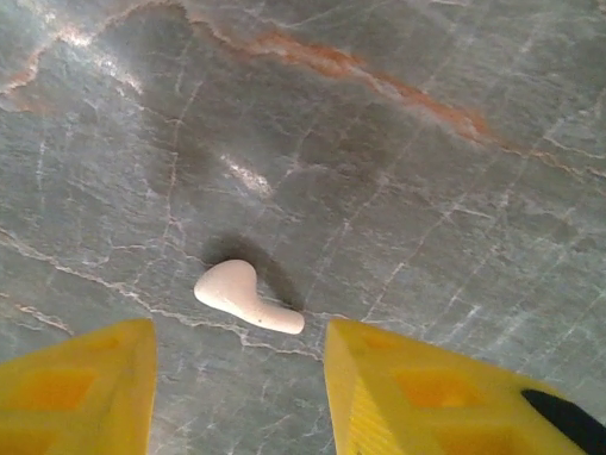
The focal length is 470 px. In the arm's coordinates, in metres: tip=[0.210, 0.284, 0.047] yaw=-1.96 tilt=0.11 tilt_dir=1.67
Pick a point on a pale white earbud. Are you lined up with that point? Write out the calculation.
Pale white earbud: pixel (225, 288)
Going straight down, the gripper lands at: (252, 245)
Offset right in the image ≈ -0.005 m
Offset up in the image ≈ -0.005 m
Image right, in the arm's axes = (cos(yaw), sin(yaw)) = (cos(-1.96), sin(-1.96)) = (-0.379, -0.925)
Image up, in the arm's axes = (-sin(yaw), cos(yaw)) = (0.925, -0.379)
Move = offset right * image right + offset up * image up = -0.005 * (-0.379, -0.925) + (-0.005) * (0.925, -0.379) = (-0.003, 0.007) m
Target = tip + move = (0.210, 0.284) + (-0.003, 0.007) = (0.207, 0.291) m
Distance to move = sqrt((-0.003)^2 + 0.007^2) = 0.008 m
Lined up (within 0.02 m)? 0.008 < 0.02, so yes
